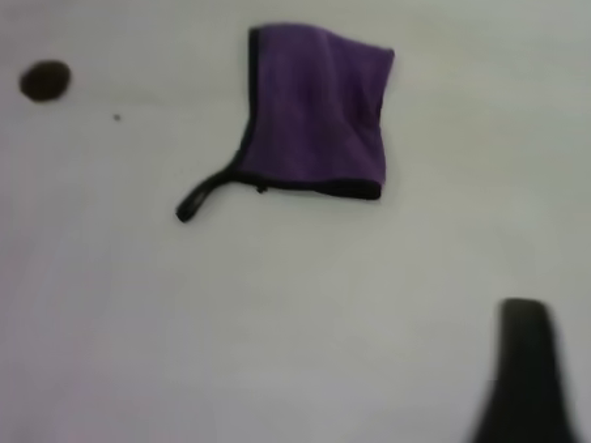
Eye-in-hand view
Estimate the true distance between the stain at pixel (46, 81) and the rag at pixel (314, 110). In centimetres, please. About 19.4 cm
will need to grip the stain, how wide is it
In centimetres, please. About 3.5 cm
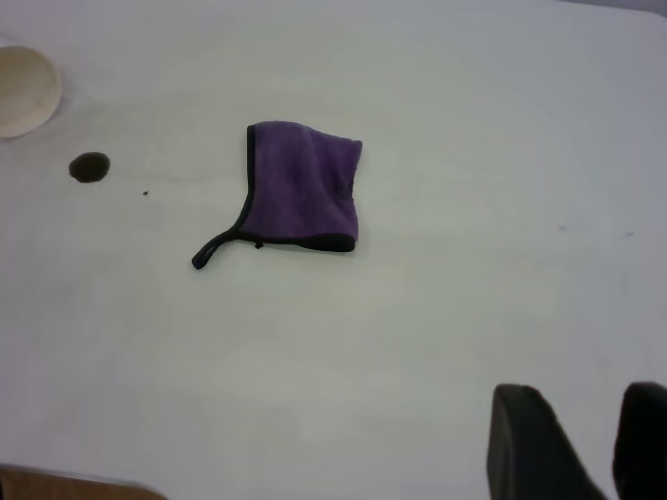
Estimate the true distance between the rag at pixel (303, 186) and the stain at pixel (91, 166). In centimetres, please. About 19.8 cm
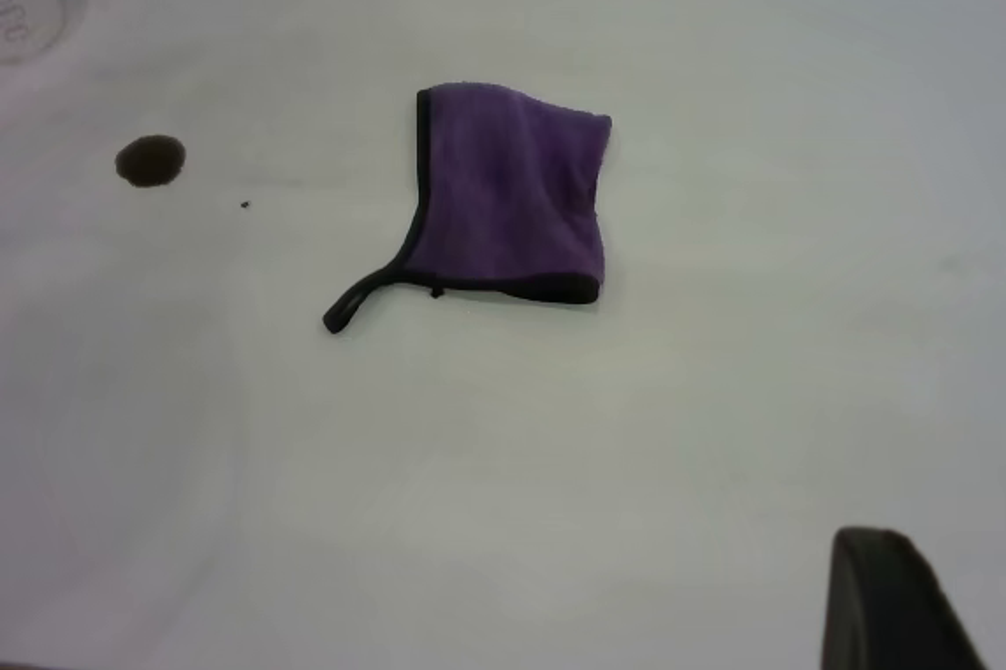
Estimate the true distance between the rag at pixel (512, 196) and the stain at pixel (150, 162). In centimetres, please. About 19.9 cm
